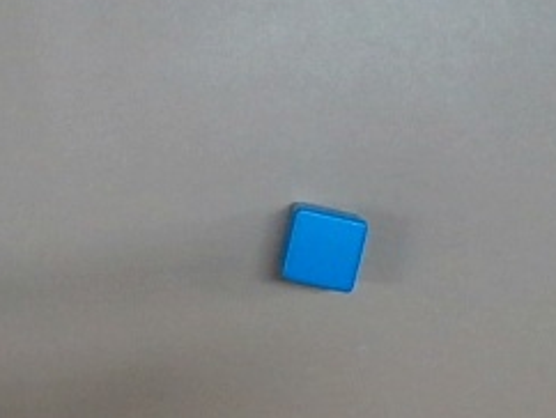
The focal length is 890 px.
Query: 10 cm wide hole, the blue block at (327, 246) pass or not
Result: Yes
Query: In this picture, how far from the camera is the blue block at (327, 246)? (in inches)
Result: About 23.6 in from the camera.
